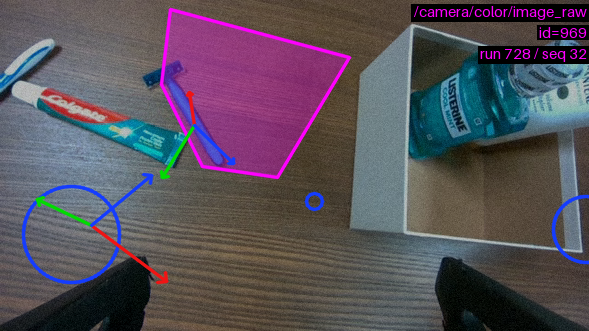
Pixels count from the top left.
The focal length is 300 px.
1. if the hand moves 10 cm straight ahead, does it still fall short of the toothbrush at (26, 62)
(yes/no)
yes
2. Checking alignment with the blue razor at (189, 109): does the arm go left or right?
left
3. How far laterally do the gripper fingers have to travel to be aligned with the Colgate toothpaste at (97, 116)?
left 18.0 cm
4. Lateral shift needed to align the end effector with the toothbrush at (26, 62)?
left 24.4 cm
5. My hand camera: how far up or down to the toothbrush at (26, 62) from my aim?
up 3.8 cm
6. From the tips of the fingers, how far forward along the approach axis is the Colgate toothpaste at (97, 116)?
19.0 cm
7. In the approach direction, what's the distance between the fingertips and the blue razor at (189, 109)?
21.5 cm
